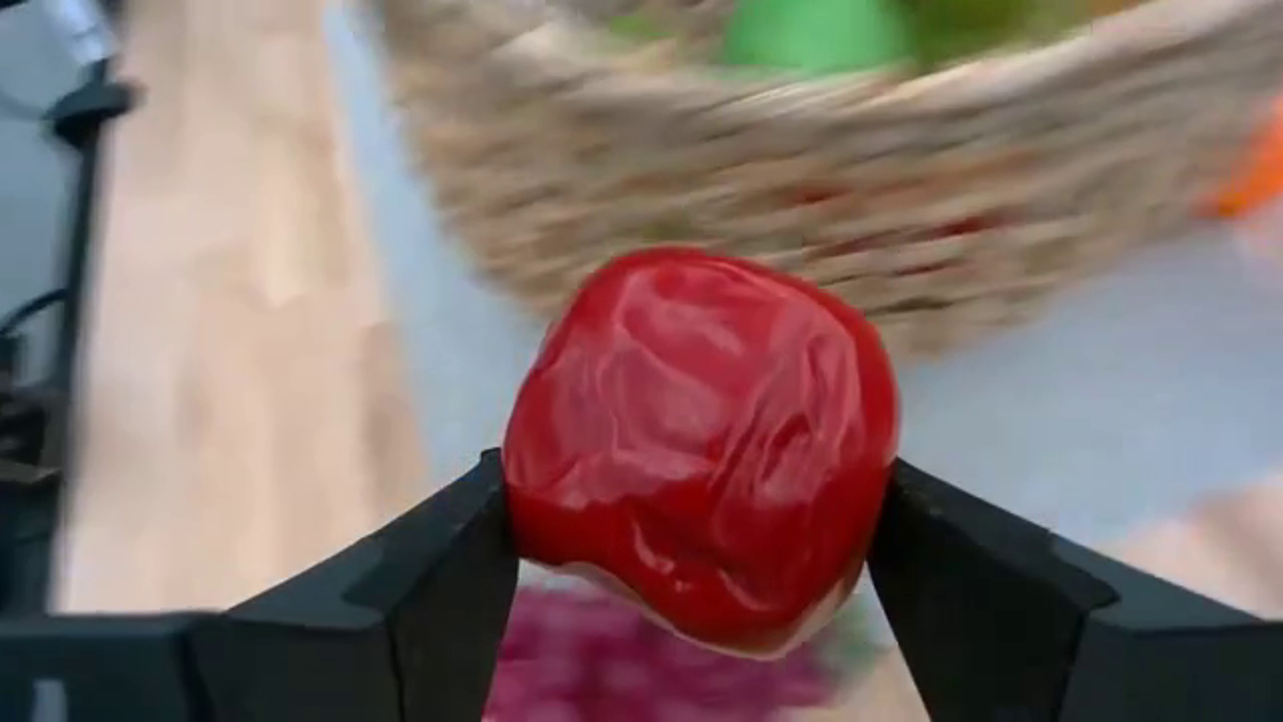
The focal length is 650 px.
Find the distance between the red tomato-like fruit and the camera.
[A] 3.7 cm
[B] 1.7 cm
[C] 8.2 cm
C
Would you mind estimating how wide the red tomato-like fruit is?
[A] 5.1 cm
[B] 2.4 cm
A
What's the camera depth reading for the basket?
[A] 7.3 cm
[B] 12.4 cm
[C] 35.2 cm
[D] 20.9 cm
B
